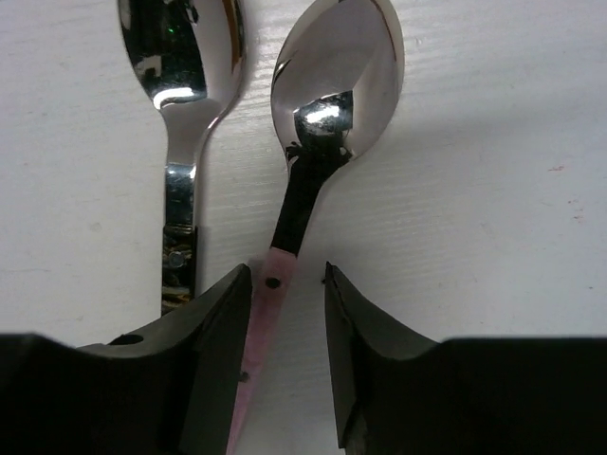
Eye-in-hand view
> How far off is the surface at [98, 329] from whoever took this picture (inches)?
6.3
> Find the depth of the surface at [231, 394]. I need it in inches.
4.4
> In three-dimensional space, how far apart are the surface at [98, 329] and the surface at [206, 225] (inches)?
2.7
